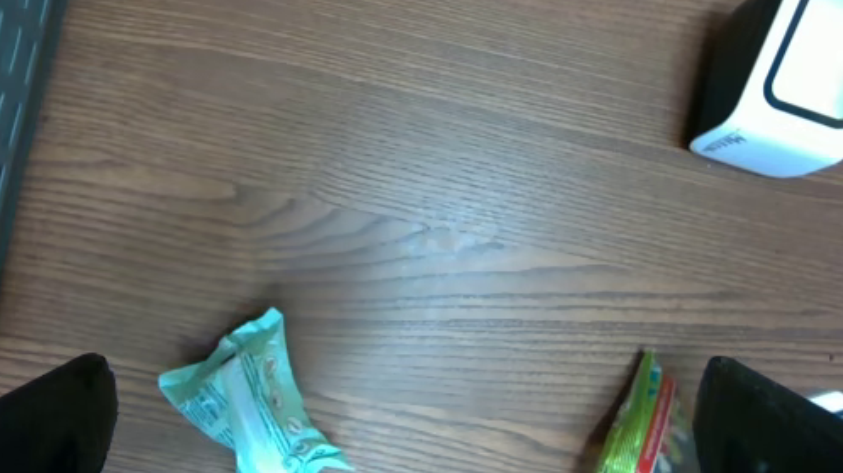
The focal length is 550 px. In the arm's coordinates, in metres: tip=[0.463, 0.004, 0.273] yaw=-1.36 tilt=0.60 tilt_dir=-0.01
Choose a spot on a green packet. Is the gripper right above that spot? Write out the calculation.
Green packet: pixel (234, 394)
Going straight down, the gripper lands at: (333, 295)
Error right in the image ≈ -0.056 m
Error up in the image ≈ -0.053 m
Image right, in the arm's axes = (cos(yaw), sin(yaw)) = (cos(-1.36), sin(-1.36)) = (0.209, -0.978)
Image up, in the arm's axes = (-sin(yaw), cos(yaw)) = (0.978, 0.209)
Move = error right × image right + error up × image up = -0.056 × (0.209, -0.978) + (-0.053) × (0.978, 0.209) = (-0.064, 0.044) m
New position = tip + move = (0.463, 0.004) + (-0.064, 0.044) = (0.399, 0.048) m
Distance to move = √((-0.064)² + 0.044²) = 0.078 m
Lined up (within 0.02 m)? 0.078 ≥ 0.02, so no
